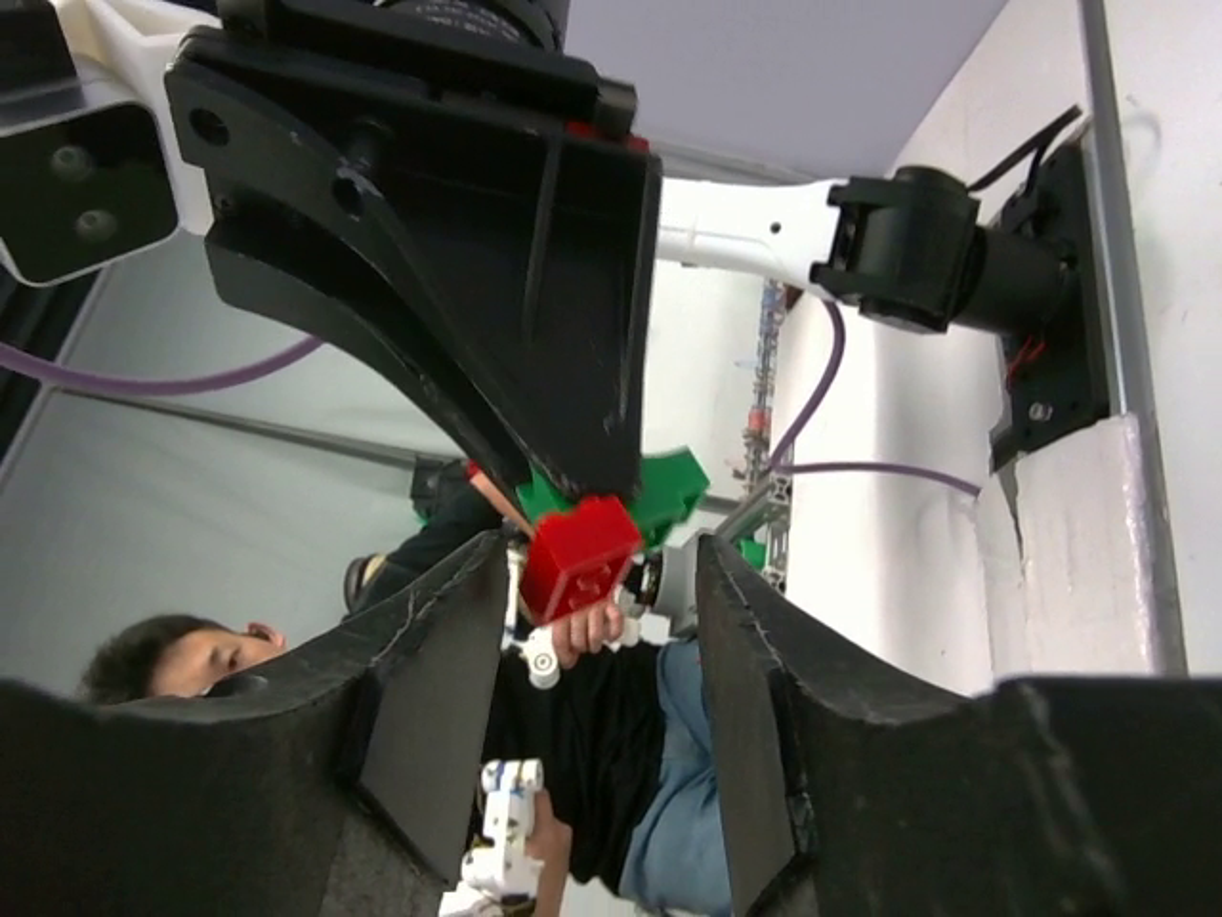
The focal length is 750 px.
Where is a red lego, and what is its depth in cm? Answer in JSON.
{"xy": [577, 551], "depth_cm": 12.4}
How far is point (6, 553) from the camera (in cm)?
238.3
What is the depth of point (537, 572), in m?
0.130
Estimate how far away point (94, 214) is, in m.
0.182
